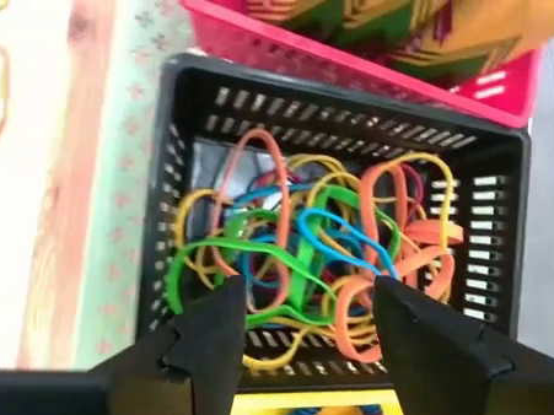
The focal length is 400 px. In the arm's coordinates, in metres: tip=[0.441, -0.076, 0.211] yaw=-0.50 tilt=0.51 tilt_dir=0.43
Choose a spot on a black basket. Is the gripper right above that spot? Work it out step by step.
Black basket: at (188, 184)
Going straight down, the gripper lands at: (251, 272)
Error right in the image ≈ -0.026 m
Error up in the image ≈ 0.038 m
Image right, in the arm's axes = (cos(yaw), sin(yaw)) = (cos(-0.50), sin(-0.50)) = (0.878, -0.479)
Image up, in the arm's axes = (-sin(yaw), cos(yaw)) = (0.479, 0.878)
Move = error right · image right + error up · image up = -0.026 · (0.878, -0.479) + 0.038 · (0.479, 0.878) = (-0.005, 0.046) m
Target = tip + move = (0.441, -0.076) + (-0.005, 0.046) = (0.436, -0.030) m
Distance to move = √((-0.005)² + 0.046²) = 0.046 m
Lined up (within 0.02 m)? 0.046 ≥ 0.02, so no
